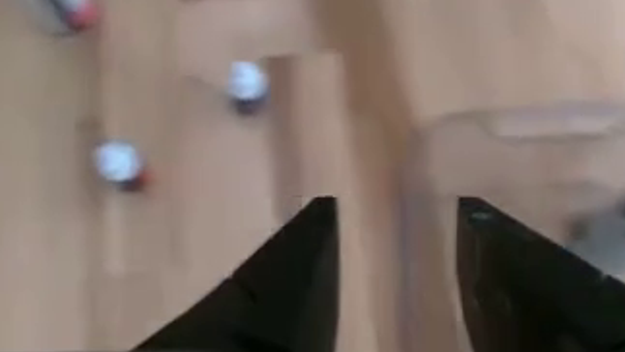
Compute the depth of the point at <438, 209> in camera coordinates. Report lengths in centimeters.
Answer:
34 cm
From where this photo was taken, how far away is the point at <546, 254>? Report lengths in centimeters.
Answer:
8 cm
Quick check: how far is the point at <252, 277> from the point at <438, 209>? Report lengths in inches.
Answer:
11 in
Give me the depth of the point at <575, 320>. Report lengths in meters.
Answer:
0.06 m
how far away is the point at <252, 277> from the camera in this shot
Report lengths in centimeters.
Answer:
8 cm
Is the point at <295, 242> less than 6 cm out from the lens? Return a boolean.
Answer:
false
